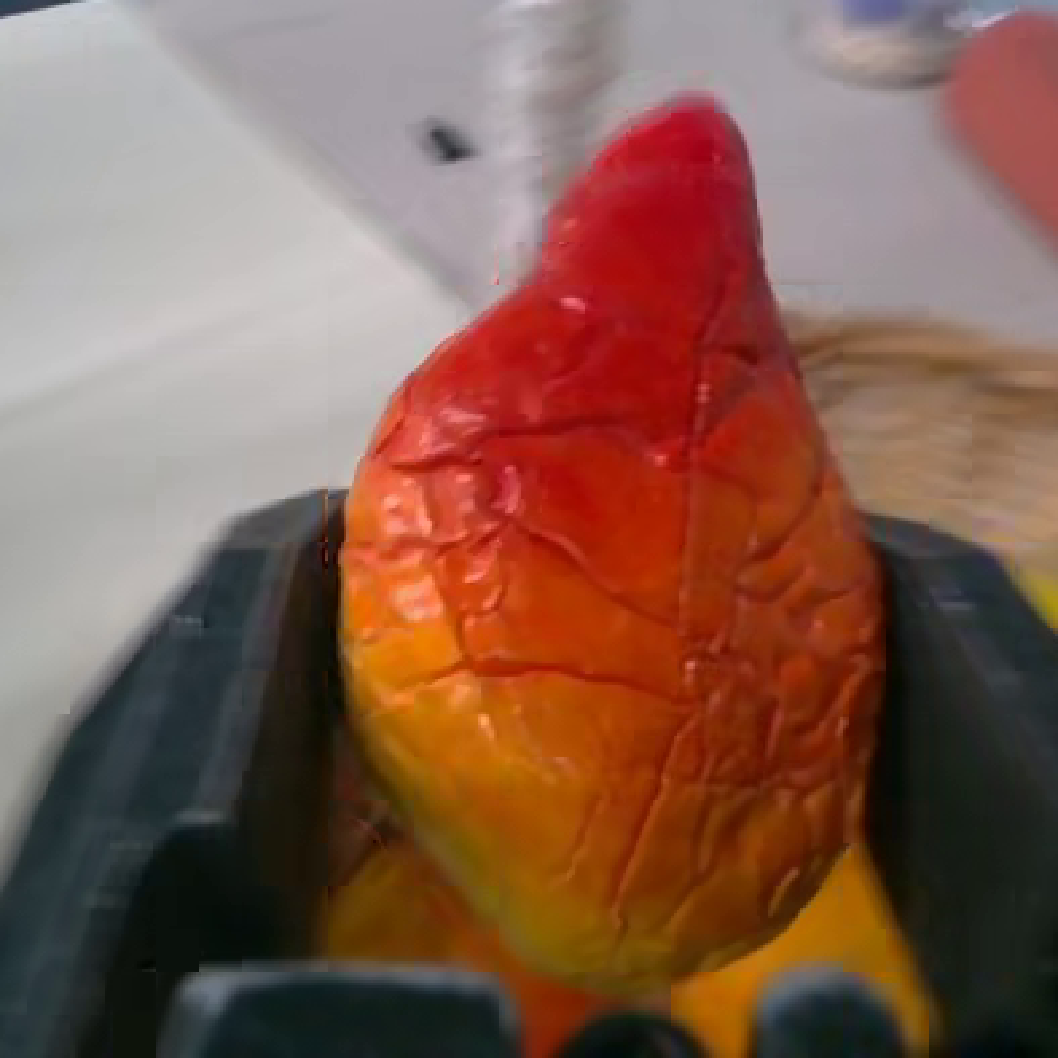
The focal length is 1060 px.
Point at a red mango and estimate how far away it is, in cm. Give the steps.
Location: (605, 575)
Endpoints: (500, 302), (710, 970)
Size in the image = sqrt((710 - 500)^2 + (970 - 302)^2) = 700 px
Real size: about 5.0 cm
Depth = focal length * real size / size in the image = 1060 * 5.0 / 700 = 7.6 cm
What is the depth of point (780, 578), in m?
0.07
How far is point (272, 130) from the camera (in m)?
0.49
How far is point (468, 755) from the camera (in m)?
0.07
